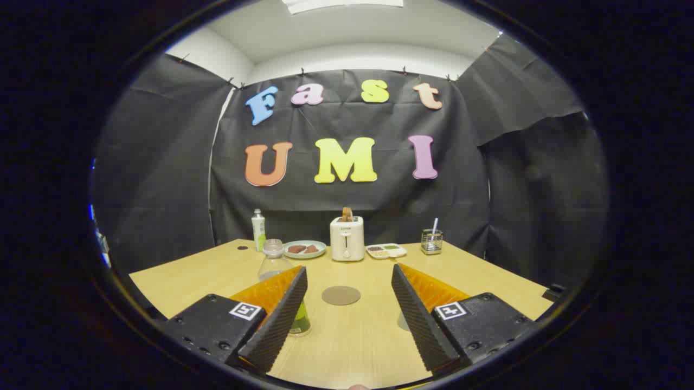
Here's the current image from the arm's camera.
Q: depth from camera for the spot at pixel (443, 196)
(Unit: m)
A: 0.920 meters
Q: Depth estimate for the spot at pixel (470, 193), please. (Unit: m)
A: 0.876 meters
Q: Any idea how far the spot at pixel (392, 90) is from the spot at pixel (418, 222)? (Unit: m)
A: 0.985 meters
